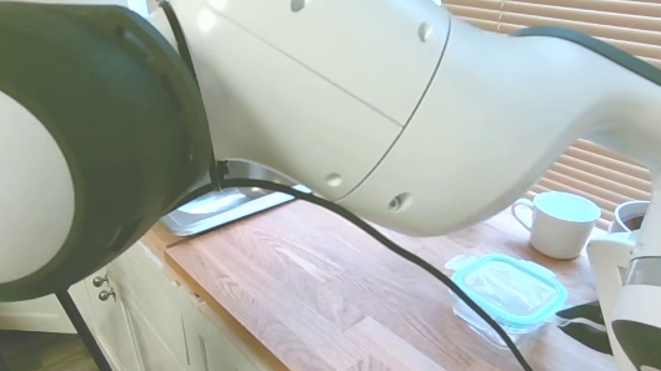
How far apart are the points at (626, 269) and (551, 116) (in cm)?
18.4
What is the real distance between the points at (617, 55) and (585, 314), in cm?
37.3
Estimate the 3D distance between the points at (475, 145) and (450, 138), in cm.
1.1
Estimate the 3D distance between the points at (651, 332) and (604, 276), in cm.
20.9
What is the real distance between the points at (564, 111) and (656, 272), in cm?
16.2
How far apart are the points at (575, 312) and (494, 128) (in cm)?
45.3
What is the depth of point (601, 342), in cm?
51.9
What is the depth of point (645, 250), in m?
0.321
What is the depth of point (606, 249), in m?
0.476
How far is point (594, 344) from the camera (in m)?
0.532
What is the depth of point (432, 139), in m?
0.185
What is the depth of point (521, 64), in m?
0.205
